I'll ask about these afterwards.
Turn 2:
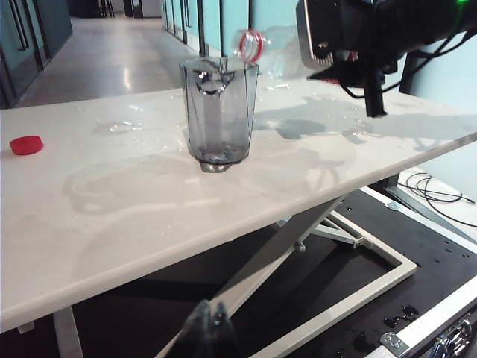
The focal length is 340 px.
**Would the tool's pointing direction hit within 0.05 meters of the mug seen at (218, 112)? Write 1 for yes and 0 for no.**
1

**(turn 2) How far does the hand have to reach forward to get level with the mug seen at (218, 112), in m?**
0.260

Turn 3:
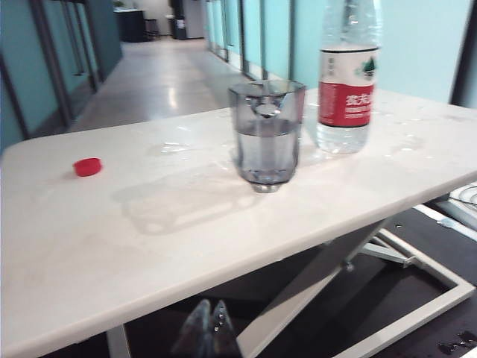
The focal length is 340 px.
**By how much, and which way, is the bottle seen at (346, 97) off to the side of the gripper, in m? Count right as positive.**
0.128

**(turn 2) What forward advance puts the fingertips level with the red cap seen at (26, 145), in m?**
0.296

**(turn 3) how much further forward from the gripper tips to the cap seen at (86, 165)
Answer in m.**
0.317

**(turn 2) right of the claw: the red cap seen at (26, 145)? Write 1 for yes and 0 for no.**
0

